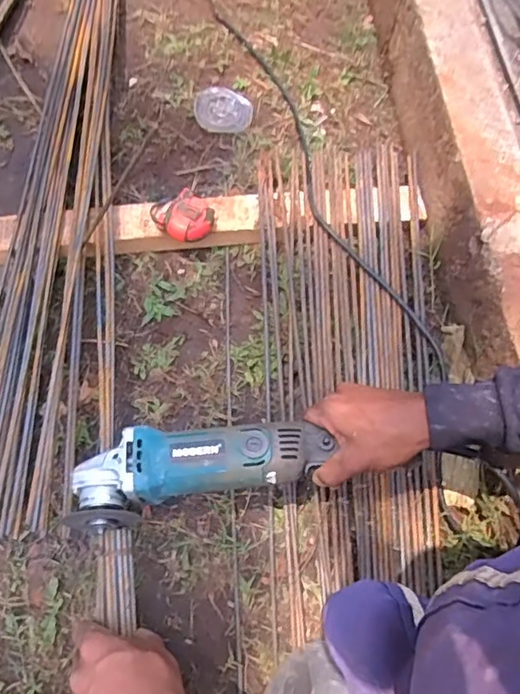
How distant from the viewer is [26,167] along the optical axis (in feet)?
2.533

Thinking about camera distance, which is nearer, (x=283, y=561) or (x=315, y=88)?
(x=283, y=561)

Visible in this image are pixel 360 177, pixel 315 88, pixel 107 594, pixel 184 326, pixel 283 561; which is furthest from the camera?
pixel 315 88

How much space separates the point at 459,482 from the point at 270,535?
217mm

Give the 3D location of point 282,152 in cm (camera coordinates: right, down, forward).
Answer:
(3.1, -28.3, 80.4)

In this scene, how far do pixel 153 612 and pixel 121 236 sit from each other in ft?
1.478

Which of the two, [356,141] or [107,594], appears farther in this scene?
[356,141]

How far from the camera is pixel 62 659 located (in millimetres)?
527

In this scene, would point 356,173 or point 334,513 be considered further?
point 356,173

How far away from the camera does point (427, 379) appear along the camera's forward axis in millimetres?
668

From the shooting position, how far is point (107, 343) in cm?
60.6

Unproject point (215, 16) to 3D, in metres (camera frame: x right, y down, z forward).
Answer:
(-0.077, -0.552, 0.916)

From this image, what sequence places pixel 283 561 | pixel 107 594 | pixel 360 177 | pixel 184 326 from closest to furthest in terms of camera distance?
pixel 107 594 < pixel 283 561 < pixel 184 326 < pixel 360 177

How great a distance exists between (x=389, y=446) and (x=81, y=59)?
0.736 m

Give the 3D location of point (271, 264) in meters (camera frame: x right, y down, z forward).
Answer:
(0.013, -0.109, 0.723)

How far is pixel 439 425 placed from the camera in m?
0.450

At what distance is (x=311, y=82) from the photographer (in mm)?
867

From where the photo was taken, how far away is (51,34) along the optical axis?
0.872 meters

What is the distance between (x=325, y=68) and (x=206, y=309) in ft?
1.524

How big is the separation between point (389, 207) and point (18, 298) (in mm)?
497

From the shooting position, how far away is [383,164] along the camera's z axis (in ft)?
2.593

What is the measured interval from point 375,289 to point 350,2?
0.578 metres

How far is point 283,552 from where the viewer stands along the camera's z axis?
22.92 inches
